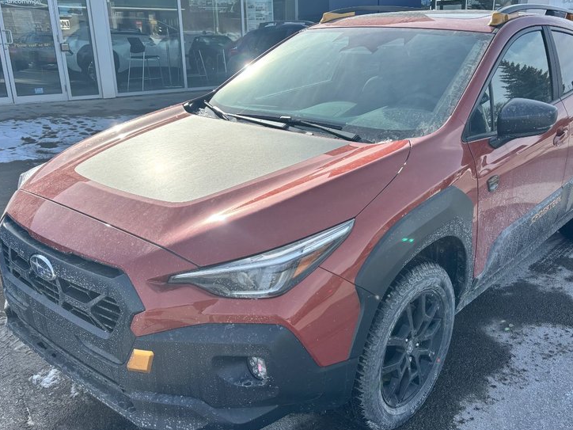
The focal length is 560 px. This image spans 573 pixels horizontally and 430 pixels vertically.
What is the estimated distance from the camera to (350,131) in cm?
270

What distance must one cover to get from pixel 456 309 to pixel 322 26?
6.90 feet

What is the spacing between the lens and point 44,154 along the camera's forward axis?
752cm

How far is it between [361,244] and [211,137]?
114 cm

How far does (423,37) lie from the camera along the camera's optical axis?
311cm

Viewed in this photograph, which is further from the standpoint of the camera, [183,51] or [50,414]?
[183,51]

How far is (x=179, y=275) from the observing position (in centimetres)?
192

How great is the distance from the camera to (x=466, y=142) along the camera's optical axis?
259 centimetres

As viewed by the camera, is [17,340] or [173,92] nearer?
[17,340]

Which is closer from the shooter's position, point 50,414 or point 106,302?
point 106,302

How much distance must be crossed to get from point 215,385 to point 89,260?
64 centimetres

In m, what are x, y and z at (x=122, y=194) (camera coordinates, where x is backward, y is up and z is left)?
(-2.30, 0.08, 0.66)

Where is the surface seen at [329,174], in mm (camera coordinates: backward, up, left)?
(-2209, 158, -169)

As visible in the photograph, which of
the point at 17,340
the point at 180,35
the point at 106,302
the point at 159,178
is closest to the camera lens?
the point at 106,302

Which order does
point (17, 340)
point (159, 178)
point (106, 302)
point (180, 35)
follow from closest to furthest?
point (106, 302)
point (159, 178)
point (17, 340)
point (180, 35)

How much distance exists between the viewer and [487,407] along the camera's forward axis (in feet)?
8.64

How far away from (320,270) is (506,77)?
68.1 inches

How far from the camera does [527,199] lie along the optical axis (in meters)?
3.09

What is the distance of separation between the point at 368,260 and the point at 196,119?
1.57m

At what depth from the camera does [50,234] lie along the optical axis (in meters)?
2.21

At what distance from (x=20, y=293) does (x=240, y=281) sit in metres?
1.09

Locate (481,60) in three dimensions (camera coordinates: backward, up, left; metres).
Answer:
(-2.82, 0.78, -0.98)

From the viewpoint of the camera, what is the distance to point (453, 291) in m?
2.75
